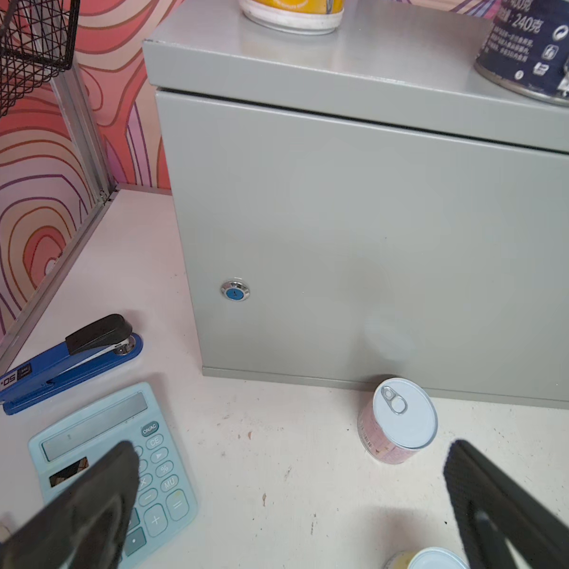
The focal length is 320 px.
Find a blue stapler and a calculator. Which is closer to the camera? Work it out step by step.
Blue stapler: pixel (104, 344), depth: about 38.0 cm
Calculator: pixel (68, 447), depth: about 32.1 cm
Comparison: 32.1 < 38.0
Closer: calculator
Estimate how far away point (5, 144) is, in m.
0.431
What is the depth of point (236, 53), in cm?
15.9
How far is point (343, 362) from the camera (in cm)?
38.3
